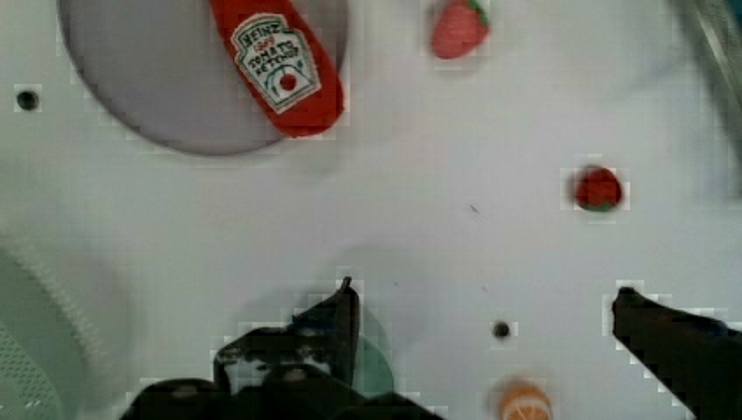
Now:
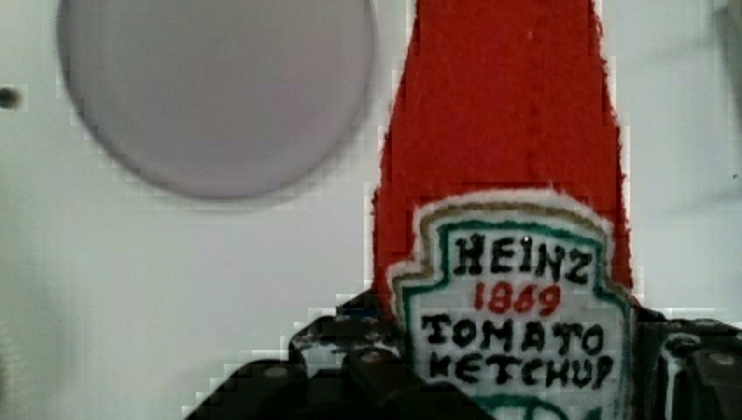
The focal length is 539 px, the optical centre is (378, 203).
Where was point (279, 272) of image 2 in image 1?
hidden
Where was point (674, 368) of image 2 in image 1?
on the gripper
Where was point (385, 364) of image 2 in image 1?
on the gripper
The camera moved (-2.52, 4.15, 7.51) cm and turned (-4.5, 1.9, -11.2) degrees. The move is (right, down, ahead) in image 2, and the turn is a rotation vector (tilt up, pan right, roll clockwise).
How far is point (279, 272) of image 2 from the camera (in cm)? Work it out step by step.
Same point in image 1: hidden, so can't triangulate
Depth by eye ≈ 42.8 cm
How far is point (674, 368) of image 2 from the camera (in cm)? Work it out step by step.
Same point in image 1: it moves with the camera, so can't triangulate
Depth by eye ≈ 11.5 cm
